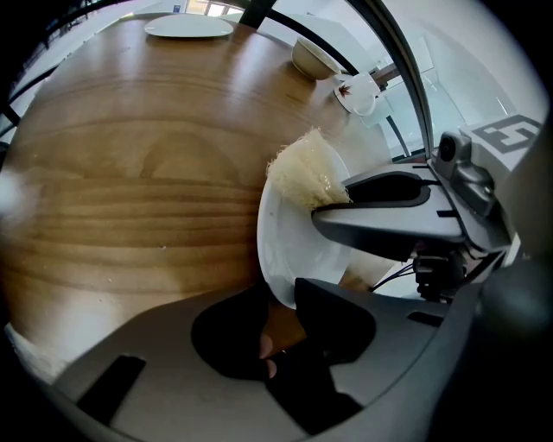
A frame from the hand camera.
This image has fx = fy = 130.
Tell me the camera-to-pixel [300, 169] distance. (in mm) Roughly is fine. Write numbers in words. ninety-two millimetres
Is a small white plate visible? yes
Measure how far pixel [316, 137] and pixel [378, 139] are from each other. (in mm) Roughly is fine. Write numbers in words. five hundred seventeen millimetres
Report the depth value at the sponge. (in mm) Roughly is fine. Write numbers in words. ninety-one millimetres
